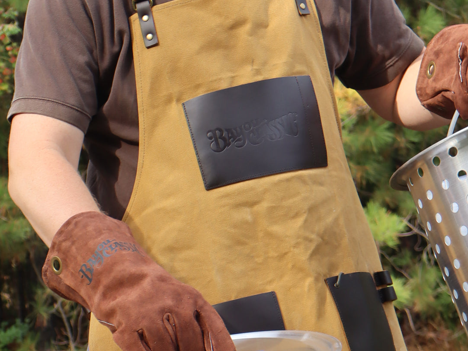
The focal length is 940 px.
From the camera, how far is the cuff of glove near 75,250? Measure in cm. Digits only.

122.8

